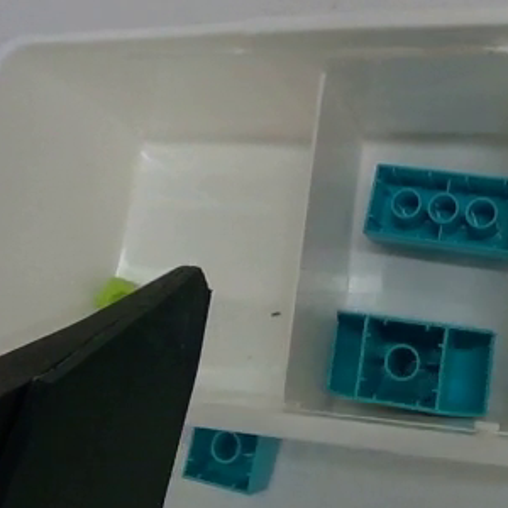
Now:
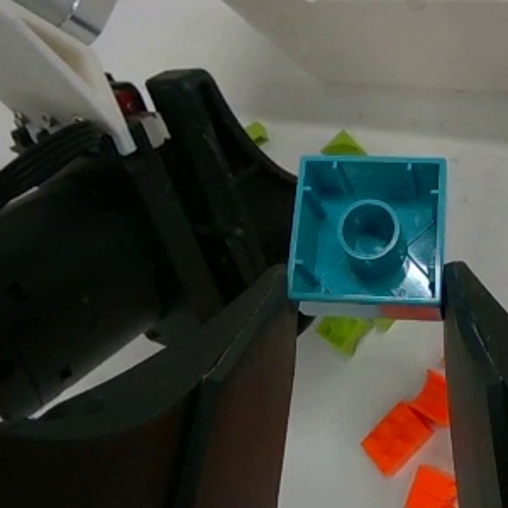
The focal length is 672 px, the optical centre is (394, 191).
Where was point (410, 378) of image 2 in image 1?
out of view
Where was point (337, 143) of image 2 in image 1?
hidden
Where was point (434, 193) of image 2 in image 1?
moved
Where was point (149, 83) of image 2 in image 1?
moved
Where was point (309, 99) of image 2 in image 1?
hidden
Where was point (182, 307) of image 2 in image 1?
moved
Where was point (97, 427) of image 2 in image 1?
on the gripper
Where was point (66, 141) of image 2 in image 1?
moved
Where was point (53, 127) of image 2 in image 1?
moved
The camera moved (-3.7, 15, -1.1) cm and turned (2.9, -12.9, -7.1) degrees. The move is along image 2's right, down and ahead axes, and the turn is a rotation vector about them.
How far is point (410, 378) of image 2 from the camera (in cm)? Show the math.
In image 1: out of view, so can't triangulate
Depth by eye ≈ 27.0 cm
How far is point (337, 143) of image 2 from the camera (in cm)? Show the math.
In image 1: hidden, so can't triangulate
Depth by eye ≈ 31.2 cm
